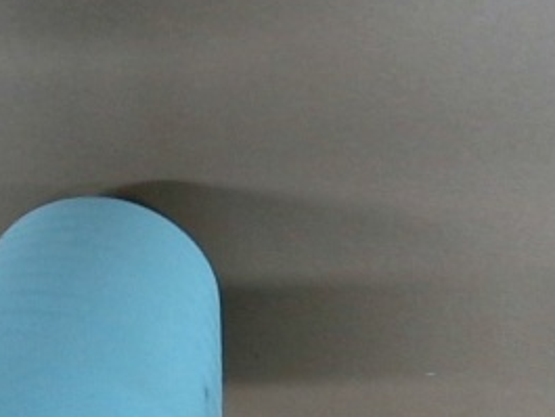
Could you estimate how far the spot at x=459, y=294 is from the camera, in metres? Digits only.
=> 0.21
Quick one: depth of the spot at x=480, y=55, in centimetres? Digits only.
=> 19
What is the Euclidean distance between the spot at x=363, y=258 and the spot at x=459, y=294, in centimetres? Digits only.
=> 3
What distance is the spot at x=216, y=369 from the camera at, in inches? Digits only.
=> 7
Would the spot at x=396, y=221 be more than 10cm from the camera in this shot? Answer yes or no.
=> yes
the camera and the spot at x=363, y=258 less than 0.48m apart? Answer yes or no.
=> yes
